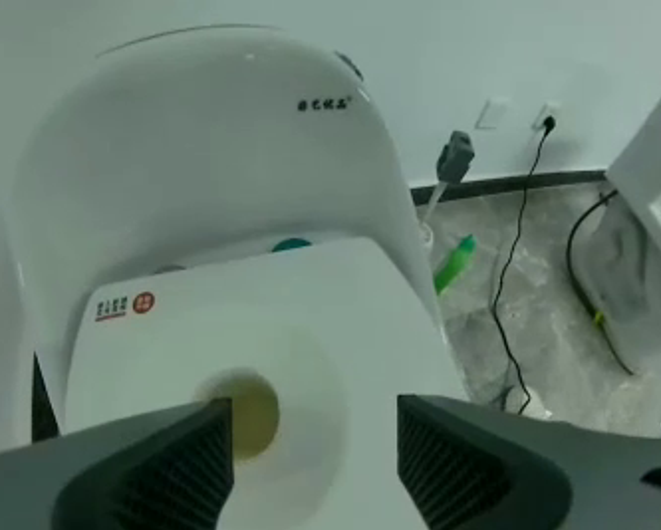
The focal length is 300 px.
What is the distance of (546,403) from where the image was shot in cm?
64.7

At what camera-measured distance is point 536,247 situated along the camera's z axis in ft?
2.832

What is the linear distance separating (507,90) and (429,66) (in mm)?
250

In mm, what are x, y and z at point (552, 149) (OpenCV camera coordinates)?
(758, -390, 853)

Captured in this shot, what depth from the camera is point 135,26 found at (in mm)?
338

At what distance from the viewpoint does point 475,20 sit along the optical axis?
46.2 centimetres

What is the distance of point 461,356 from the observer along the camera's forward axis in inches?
27.13

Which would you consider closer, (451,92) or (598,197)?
(451,92)

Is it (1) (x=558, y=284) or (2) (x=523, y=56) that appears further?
(1) (x=558, y=284)

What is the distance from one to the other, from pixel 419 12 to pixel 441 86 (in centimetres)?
18.0

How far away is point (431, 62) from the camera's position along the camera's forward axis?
1.743ft

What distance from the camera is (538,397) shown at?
0.652 metres

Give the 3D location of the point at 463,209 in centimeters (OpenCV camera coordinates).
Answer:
(41.8, -17.4, 89.1)

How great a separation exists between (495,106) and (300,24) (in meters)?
0.525

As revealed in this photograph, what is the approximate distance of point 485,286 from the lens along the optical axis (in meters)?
0.778

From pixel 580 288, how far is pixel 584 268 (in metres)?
0.090
